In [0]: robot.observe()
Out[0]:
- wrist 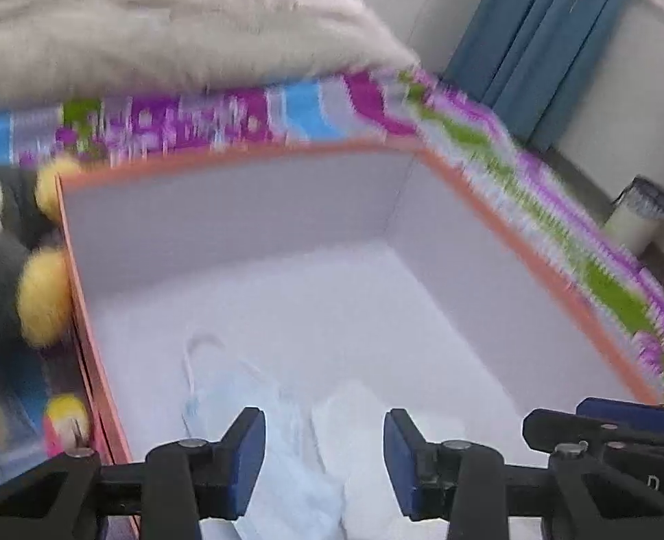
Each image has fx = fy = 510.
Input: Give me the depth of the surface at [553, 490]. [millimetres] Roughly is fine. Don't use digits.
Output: eighty-five millimetres
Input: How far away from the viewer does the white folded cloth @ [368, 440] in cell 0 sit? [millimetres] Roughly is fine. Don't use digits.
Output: three hundred forty-three millimetres
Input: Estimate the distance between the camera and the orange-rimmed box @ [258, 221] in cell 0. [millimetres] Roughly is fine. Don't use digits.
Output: four hundred seven millimetres
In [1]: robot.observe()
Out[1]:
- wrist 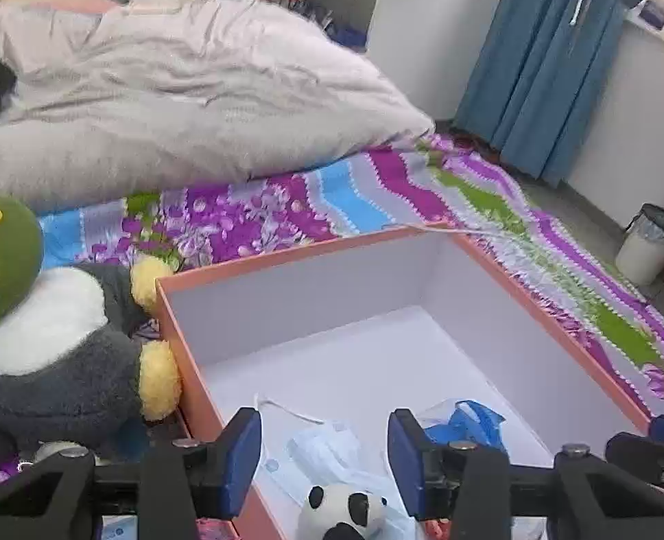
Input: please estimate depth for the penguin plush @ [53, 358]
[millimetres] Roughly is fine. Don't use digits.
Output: three hundred twenty-one millimetres
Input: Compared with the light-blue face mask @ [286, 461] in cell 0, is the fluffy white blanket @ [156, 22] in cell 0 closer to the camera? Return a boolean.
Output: false
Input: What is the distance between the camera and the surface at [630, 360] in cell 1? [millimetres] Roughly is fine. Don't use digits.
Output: five hundred ninety-one millimetres
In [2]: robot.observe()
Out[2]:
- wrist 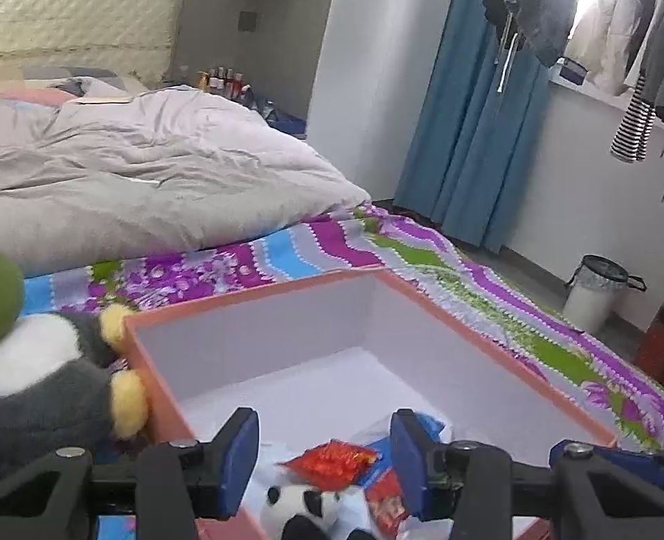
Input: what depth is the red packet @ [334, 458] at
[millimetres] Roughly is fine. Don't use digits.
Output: four hundred thirty-nine millimetres
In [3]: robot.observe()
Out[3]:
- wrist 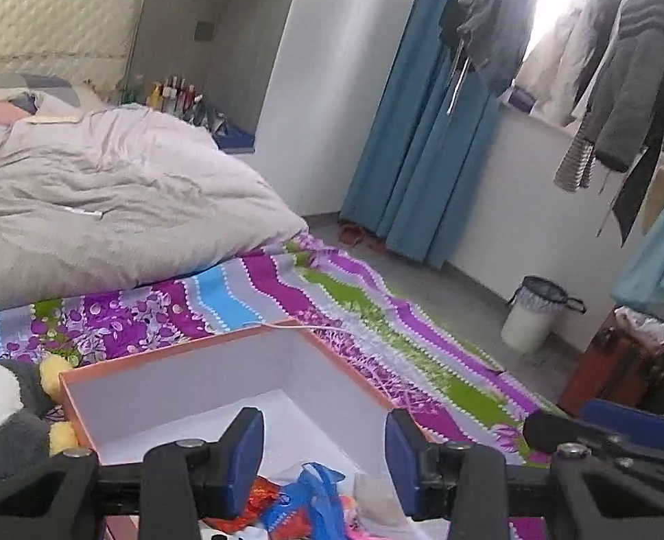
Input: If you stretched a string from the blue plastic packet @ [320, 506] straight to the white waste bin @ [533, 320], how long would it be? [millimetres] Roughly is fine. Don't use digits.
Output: one thousand eight hundred fifty-five millimetres
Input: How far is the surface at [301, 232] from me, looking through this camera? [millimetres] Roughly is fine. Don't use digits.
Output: one thousand one hundred sixty-nine millimetres
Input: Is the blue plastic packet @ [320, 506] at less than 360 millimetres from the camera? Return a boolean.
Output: false
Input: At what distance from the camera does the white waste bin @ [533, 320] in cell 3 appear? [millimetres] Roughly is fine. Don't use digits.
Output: two thousand eighty-seven millimetres
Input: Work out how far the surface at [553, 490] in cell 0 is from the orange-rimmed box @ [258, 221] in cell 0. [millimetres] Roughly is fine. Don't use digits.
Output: three hundred forty-seven millimetres
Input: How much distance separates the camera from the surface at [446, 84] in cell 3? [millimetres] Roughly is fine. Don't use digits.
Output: two thousand two hundred six millimetres
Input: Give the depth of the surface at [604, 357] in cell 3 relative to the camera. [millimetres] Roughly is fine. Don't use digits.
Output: one thousand five hundred fifty millimetres
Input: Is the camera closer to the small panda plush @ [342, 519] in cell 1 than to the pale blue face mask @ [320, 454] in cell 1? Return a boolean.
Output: true
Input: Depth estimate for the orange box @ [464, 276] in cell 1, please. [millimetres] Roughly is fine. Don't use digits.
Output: five hundred nineteen millimetres
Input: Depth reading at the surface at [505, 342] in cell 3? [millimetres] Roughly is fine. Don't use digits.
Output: two thousand one hundred ninety-two millimetres
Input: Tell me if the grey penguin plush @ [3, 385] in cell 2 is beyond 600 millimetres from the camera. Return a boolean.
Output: false
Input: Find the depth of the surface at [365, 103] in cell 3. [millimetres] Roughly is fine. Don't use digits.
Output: two thousand three hundred ninety-seven millimetres
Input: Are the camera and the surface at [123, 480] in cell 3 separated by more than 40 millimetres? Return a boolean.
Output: true
